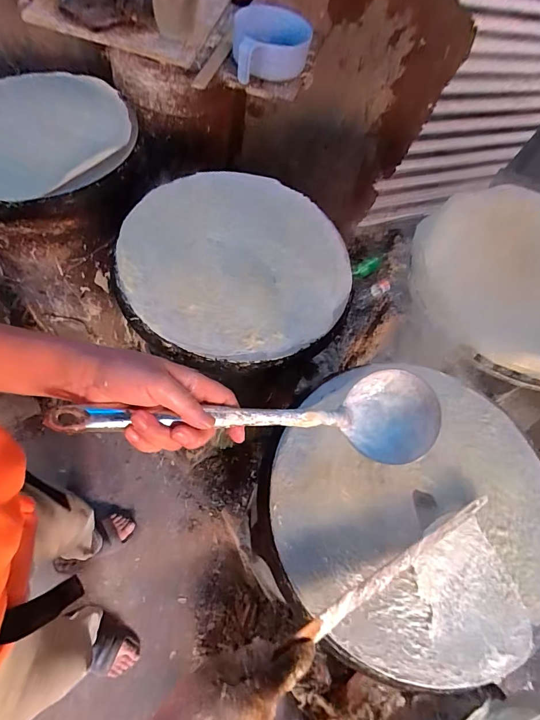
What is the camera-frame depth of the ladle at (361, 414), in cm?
35.2
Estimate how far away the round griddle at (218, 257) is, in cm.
62.5
